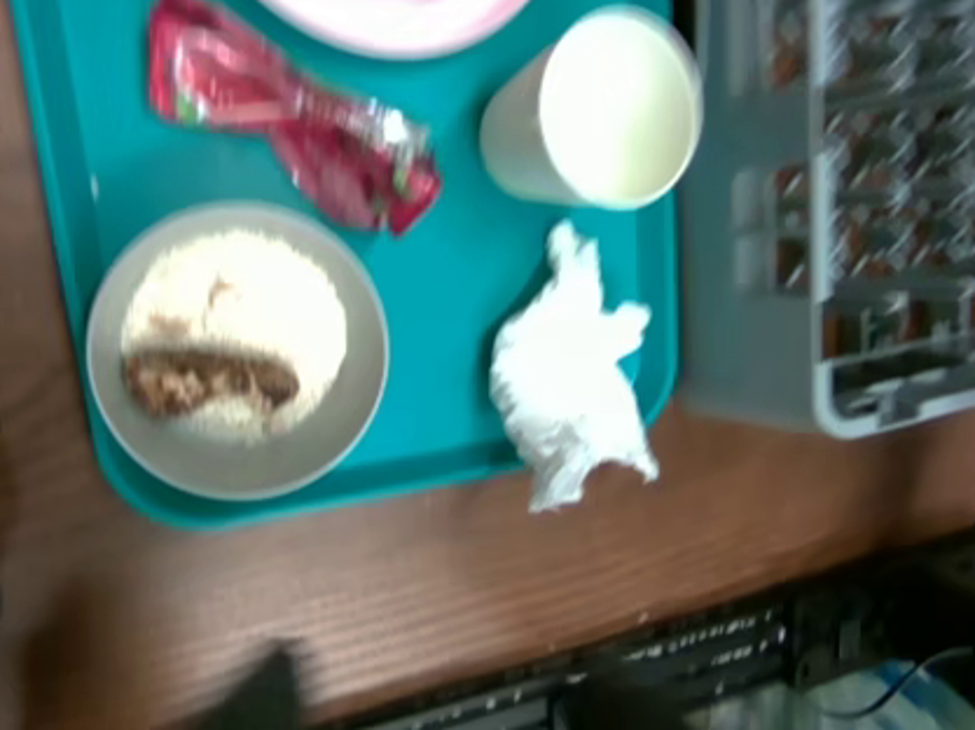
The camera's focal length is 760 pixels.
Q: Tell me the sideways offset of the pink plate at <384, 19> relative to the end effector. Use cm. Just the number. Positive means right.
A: -3.0
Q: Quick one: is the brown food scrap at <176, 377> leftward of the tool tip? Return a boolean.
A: true
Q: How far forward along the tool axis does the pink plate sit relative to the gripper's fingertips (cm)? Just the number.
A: 30.8
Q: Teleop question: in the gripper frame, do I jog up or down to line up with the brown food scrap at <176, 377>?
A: down
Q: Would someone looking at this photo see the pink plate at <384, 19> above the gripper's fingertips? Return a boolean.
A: true
